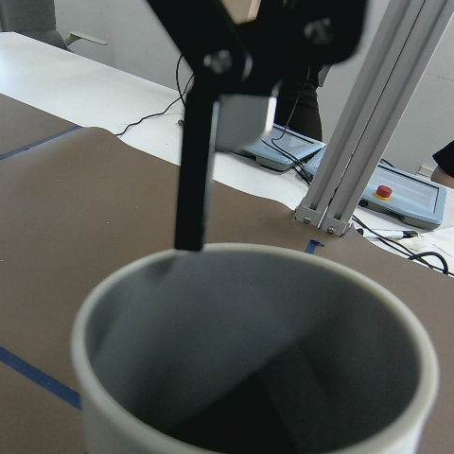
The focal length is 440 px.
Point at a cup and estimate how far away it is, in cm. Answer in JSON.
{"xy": [231, 349], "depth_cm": 14.8}
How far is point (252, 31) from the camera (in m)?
0.11
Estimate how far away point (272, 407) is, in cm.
15.2
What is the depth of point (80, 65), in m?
1.38
